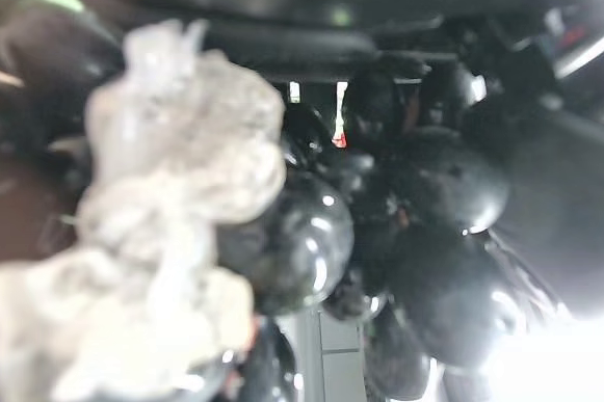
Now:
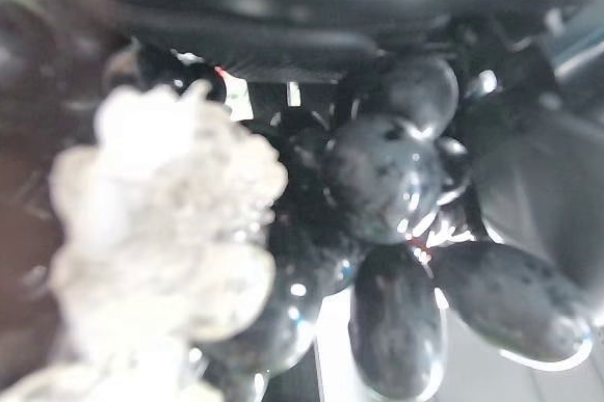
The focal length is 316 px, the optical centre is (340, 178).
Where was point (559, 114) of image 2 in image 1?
on the gripper
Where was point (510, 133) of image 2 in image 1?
on the gripper
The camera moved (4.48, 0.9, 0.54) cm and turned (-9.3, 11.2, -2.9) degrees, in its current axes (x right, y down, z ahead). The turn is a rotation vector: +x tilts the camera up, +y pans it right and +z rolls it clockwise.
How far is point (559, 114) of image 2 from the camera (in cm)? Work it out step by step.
In image 1: it moves with the camera, so can't triangulate
Depth by eye ≈ 6.2 cm
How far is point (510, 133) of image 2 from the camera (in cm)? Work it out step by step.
In image 1: it moves with the camera, so can't triangulate
Depth by eye ≈ 6.9 cm
